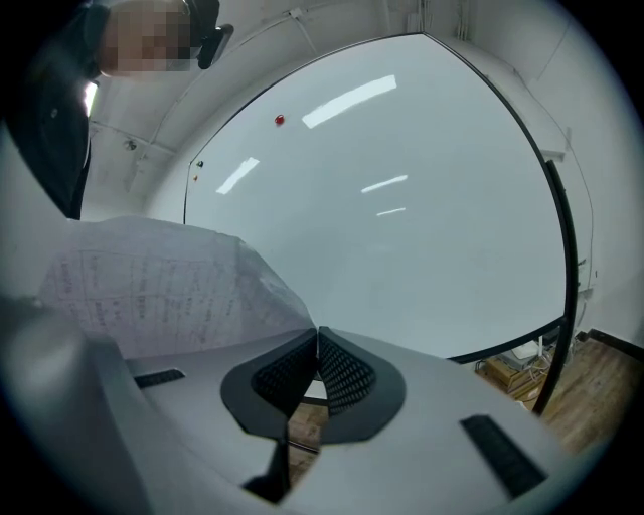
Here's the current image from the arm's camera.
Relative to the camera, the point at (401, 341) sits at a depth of 24.2 cm.
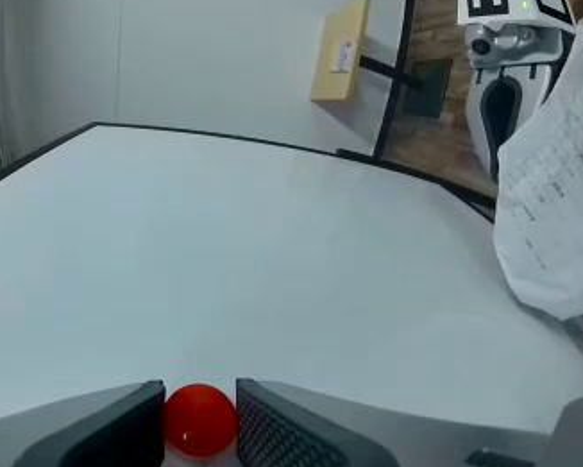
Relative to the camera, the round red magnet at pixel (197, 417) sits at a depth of 9.5 cm.
